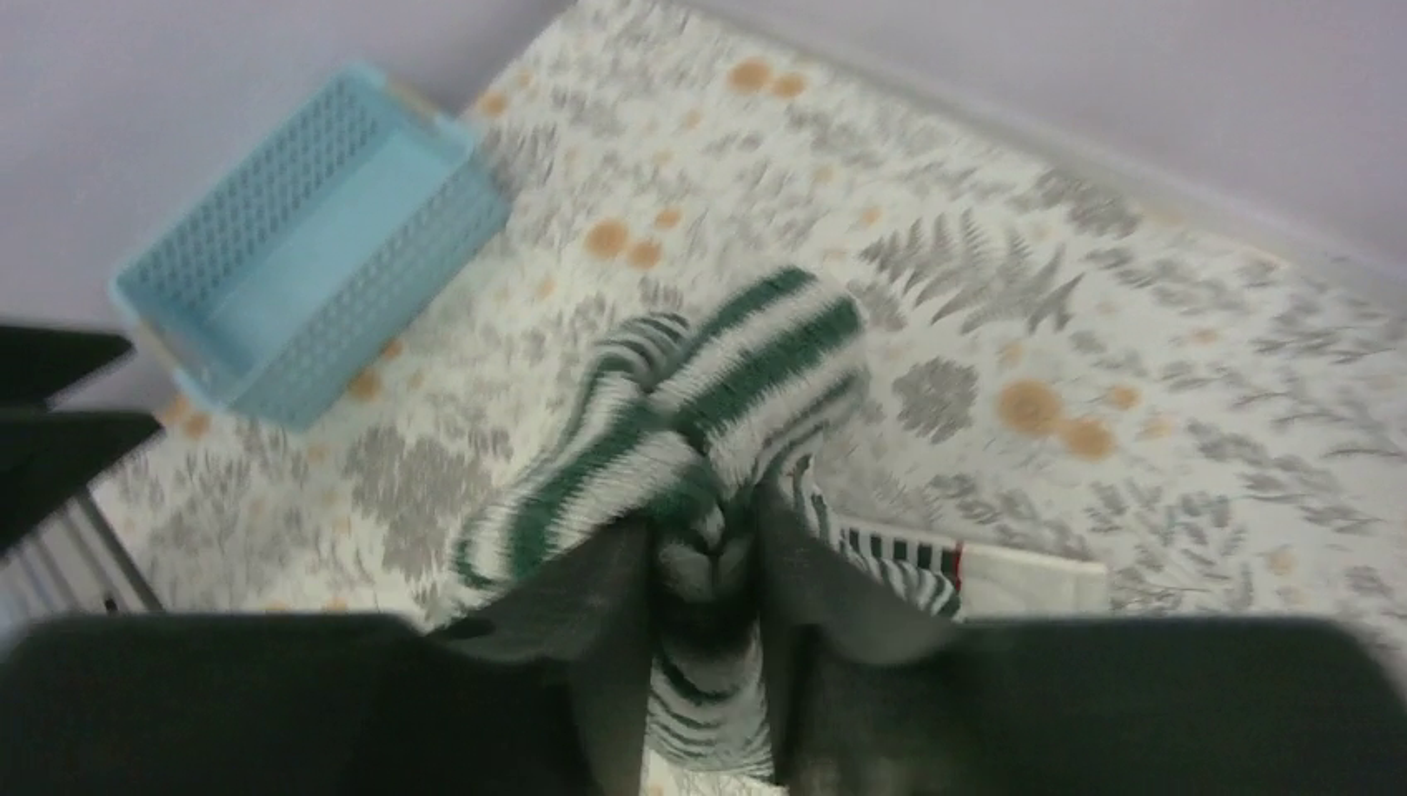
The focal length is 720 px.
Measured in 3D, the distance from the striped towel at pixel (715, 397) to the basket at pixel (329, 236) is 67.8 centimeters.
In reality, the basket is 29.8 centimeters wide.
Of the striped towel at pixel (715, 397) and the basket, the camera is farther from the basket.
